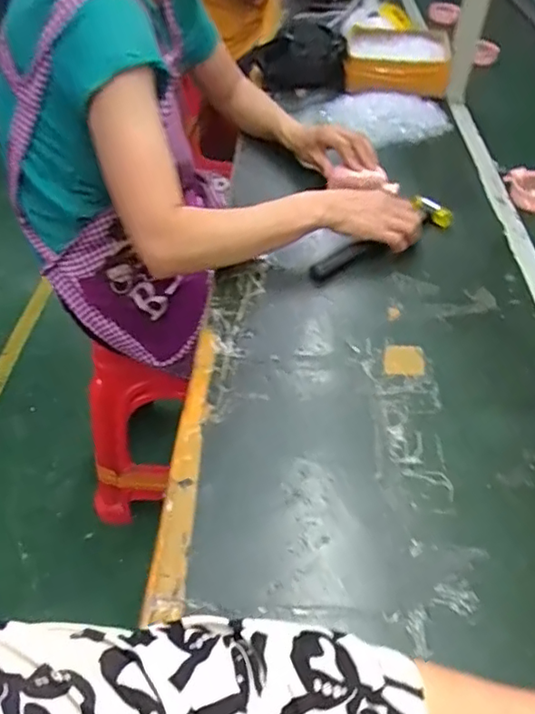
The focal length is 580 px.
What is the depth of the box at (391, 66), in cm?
117.6
